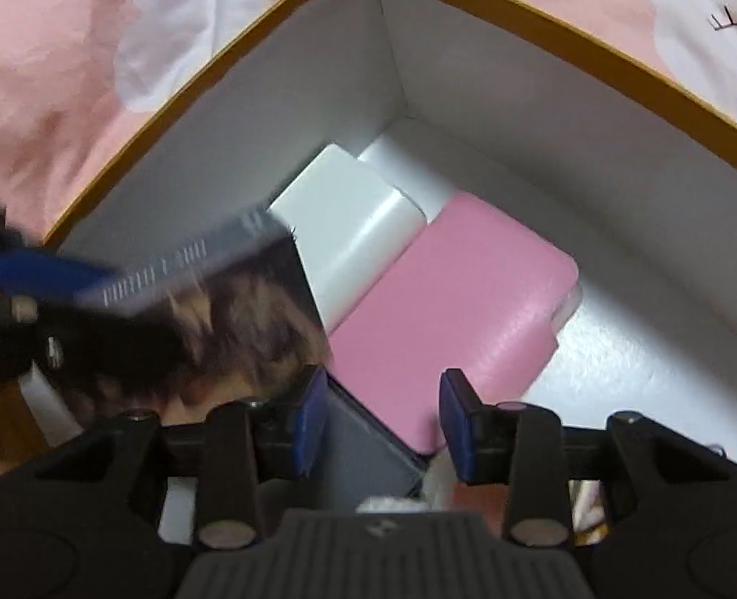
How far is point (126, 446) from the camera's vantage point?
79 millimetres

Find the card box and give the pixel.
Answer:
(224, 303)

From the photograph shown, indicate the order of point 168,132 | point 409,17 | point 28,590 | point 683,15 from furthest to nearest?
point 683,15, point 409,17, point 168,132, point 28,590

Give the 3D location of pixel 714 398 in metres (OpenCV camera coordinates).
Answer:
(0.154, 0.048, 0.200)

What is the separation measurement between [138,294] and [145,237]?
0.218 feet

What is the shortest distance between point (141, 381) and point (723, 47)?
329mm

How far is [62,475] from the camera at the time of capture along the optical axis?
0.069 metres

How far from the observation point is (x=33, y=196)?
0.843 ft

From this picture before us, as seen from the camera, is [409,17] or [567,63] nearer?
[567,63]

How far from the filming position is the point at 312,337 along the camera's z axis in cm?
18.2

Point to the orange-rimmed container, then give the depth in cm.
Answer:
(635, 77), 13.7 cm

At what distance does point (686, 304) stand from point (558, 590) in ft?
0.695

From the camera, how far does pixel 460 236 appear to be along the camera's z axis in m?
0.232

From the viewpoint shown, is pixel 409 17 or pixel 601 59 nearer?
pixel 601 59

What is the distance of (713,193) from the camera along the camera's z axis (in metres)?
0.149

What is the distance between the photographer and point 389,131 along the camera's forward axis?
0.901 feet

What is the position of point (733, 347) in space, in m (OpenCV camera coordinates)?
(0.166, 0.026, 0.202)

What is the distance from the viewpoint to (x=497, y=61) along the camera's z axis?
18.2 centimetres

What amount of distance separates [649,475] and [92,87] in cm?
31.1
